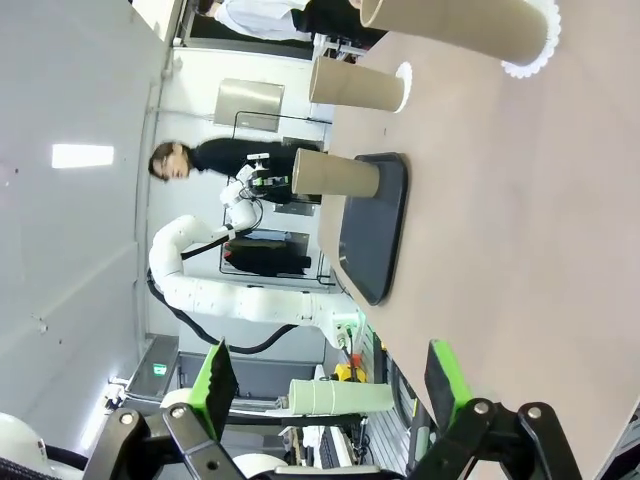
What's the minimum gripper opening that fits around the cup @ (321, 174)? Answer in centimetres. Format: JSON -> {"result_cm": 7.1}
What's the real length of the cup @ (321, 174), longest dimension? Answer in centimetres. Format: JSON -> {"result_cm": 16.1}
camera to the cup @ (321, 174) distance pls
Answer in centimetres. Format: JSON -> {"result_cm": 64.1}
